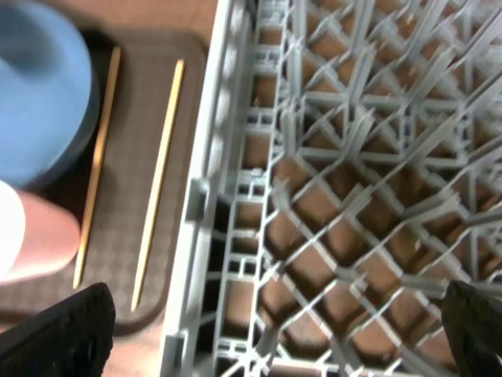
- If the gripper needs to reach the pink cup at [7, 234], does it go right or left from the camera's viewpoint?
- left
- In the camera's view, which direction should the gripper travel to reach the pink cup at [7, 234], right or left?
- left
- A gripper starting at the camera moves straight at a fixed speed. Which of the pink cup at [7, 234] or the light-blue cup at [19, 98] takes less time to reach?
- the pink cup
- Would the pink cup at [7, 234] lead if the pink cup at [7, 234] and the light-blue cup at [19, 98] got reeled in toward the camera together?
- yes
